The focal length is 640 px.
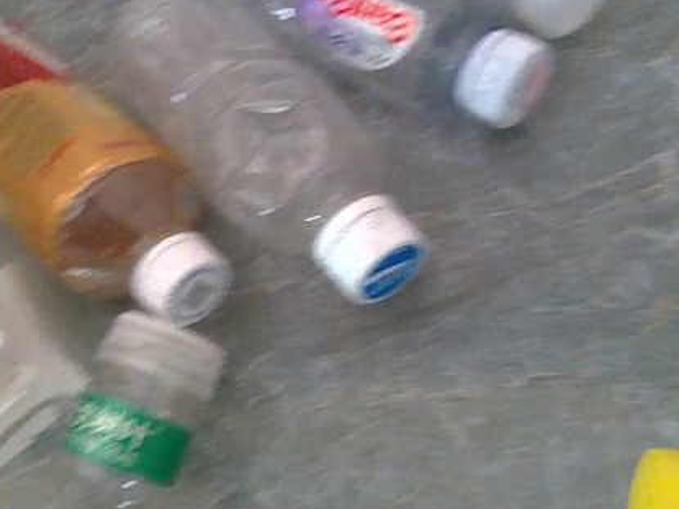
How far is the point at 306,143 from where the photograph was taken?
0.211 metres

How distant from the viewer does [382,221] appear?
0.203 m

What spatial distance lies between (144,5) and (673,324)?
0.230m

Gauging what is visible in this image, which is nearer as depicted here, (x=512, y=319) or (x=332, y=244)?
(x=332, y=244)

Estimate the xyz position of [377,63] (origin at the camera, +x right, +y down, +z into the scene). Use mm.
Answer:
(14, -71, 236)

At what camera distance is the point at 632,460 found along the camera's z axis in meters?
0.196

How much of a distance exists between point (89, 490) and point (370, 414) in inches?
3.68

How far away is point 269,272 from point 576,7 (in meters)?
0.155

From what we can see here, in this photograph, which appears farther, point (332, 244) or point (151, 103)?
point (151, 103)

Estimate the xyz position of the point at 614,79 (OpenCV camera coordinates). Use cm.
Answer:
(10.8, -6.9, 25.4)

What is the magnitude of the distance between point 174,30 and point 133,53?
0.063 feet

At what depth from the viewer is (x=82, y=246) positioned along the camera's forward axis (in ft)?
0.748

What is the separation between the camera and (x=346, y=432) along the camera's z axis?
222 mm

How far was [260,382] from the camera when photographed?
9.38 inches

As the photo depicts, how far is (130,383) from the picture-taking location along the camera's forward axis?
201mm

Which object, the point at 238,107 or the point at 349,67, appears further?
the point at 349,67

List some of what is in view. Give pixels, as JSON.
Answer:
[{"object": "clear blue-capped bottle", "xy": [269, 138]}]

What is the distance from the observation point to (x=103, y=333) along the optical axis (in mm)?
247
